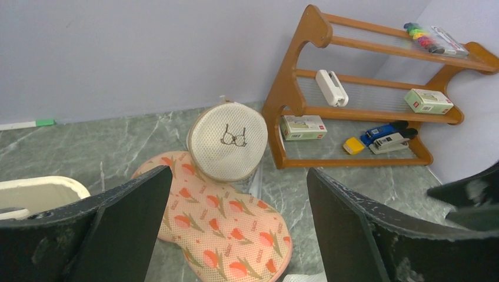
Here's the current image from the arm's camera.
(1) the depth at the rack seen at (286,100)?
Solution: 55.7 cm.
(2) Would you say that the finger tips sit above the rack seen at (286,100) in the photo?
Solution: No.
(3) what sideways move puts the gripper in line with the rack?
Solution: 8.6 cm right.
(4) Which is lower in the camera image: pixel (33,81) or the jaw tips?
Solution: The jaw tips.
